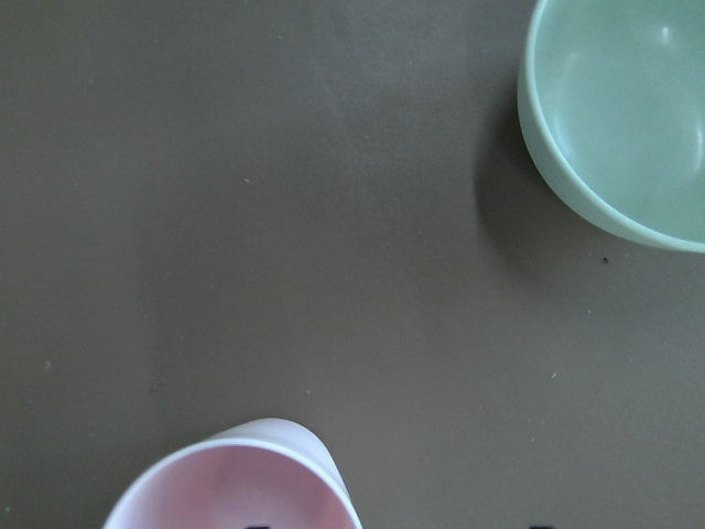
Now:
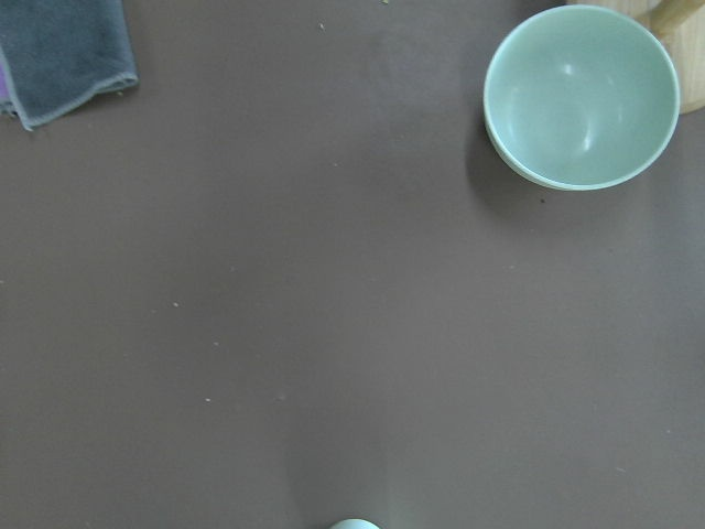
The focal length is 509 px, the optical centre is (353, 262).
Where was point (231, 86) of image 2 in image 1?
[66, 34]
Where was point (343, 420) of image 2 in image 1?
out of view
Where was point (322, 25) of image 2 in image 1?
out of view
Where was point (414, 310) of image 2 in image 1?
[379, 451]
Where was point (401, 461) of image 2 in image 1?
out of view
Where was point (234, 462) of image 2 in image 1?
out of view
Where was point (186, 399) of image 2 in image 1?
out of view
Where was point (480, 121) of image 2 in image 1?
[501, 119]
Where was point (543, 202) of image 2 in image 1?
[606, 262]
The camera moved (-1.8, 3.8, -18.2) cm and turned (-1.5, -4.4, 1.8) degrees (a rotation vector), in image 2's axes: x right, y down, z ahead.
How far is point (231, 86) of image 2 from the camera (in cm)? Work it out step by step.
In image 1: (66, 34)
Lens distortion: small
Corrected for the turn = (66, 34) rotated by (1.5, 4.4, -1.8) degrees = (106, 36)
Parallax in x = 106 - 231 = -125 px
Pixels from centre = 106 - 353 = -247 px
Depth = (focal length * move right - pixels from centre * move ahead) / parallax = (509 * (-1.8) - (-247) * (-18.2)) / (-125) = (-916.2 - 4495.4) / (-125) = -5411.6 / (-125) = 43.3 cm
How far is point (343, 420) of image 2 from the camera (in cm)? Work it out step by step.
In image 1: out of view, so can't triangulate
Estimated depth ~ 40.2 cm
